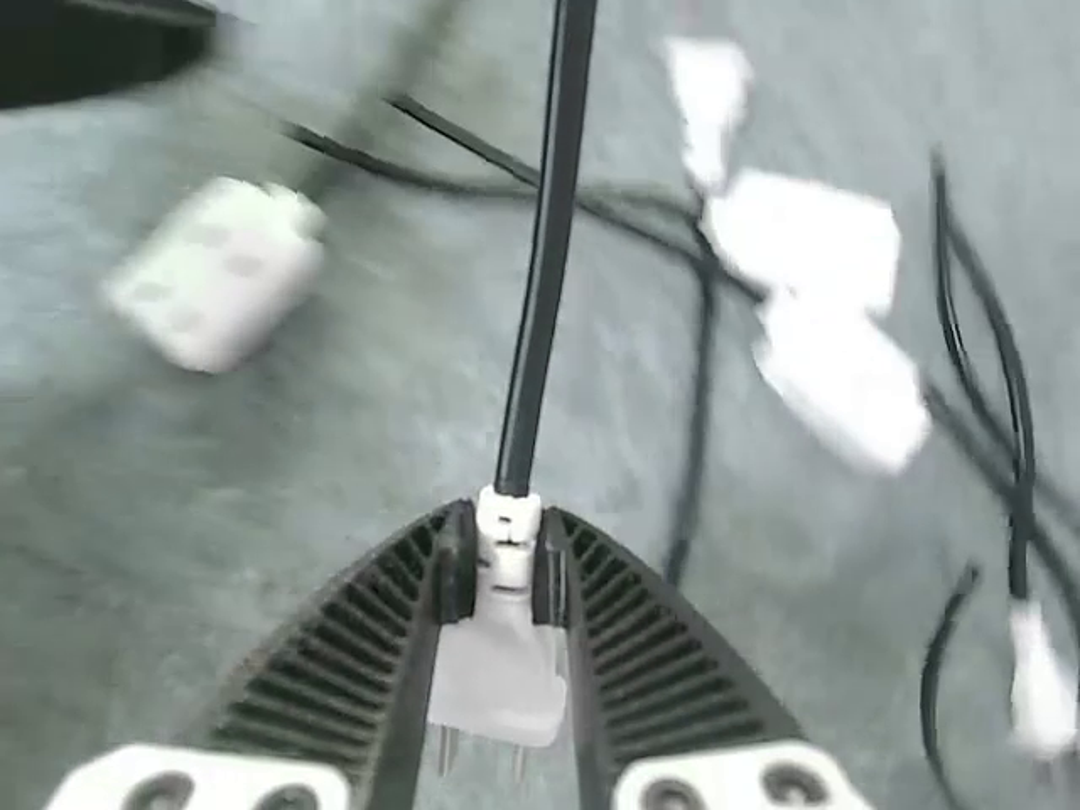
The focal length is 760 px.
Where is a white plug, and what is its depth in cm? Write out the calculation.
Pixel: (233, 257)
Endpoints: (156, 343), (294, 193)
Apparent size = sqrt((294 - 156)**2 + (343 - 193)**2) = 204 px
Actual size ~ 5.6 cm
Distance = focal length * actual size / apparent size = 760 * 5.6 / 204 = 20.9 cm
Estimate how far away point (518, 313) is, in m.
0.237
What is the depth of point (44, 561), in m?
0.211
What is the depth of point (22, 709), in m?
0.206
